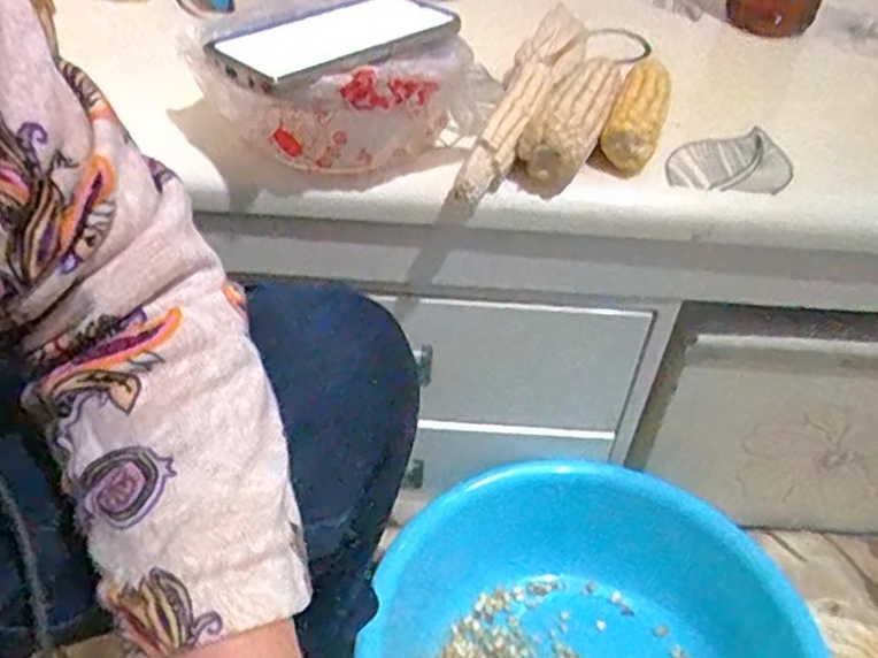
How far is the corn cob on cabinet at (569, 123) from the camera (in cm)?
56.6
